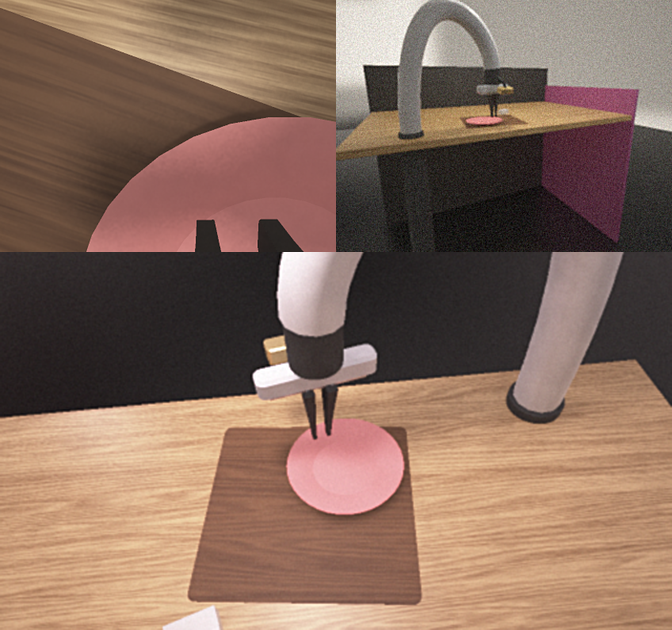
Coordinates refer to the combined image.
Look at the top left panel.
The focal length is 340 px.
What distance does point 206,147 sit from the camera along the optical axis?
13.5 centimetres

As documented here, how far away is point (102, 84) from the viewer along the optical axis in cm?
14.9

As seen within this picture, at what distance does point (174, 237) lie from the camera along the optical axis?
0.153 metres

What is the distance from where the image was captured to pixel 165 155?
0.136 metres

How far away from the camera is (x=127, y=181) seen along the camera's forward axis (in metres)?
0.156

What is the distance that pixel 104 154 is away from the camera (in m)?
0.154

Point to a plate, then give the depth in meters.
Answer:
[243,181], 0.143 meters

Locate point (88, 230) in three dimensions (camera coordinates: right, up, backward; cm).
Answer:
(-3.8, -4.9, -16.1)

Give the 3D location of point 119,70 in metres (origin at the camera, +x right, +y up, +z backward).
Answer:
(-0.020, 0.023, -0.147)

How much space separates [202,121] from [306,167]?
0.155 feet

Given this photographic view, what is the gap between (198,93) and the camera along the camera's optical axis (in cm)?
14.7

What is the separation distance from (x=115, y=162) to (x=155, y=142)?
21 millimetres

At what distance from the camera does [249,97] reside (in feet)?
0.480
